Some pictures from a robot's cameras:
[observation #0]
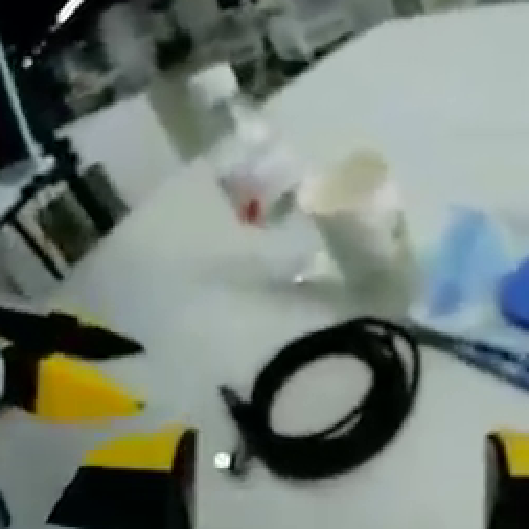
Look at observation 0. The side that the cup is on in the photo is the right.
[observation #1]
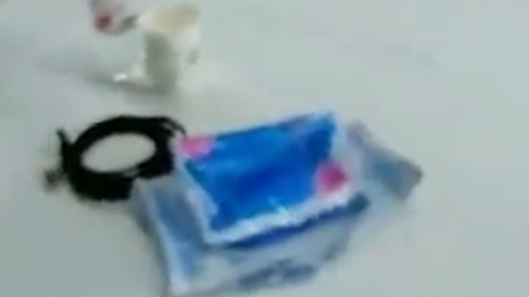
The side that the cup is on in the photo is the left.
